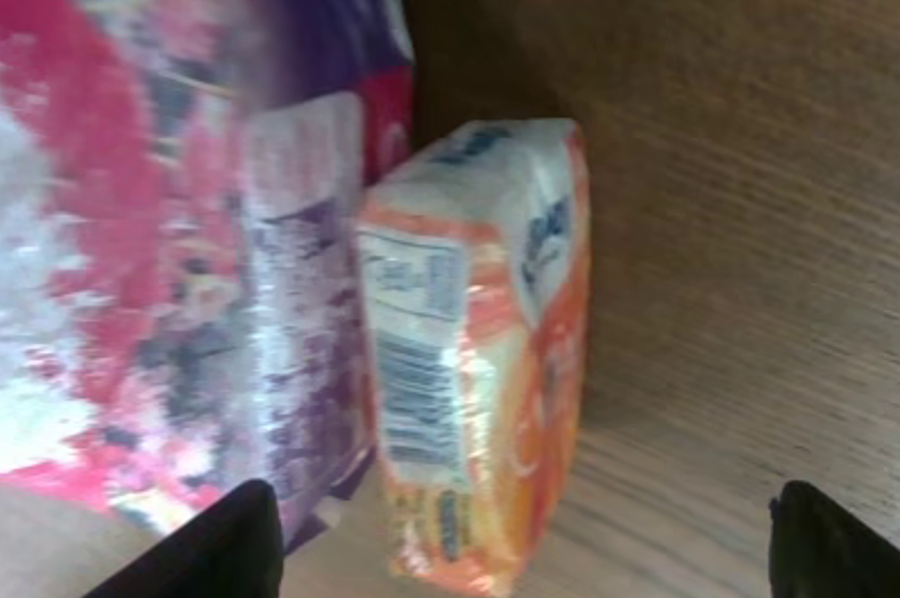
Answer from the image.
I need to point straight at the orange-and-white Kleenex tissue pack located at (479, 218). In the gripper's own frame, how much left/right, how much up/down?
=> Left: 0.5 centimetres, then up: 3.2 centimetres.
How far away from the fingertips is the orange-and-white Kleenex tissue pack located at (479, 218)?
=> 4.1 centimetres.
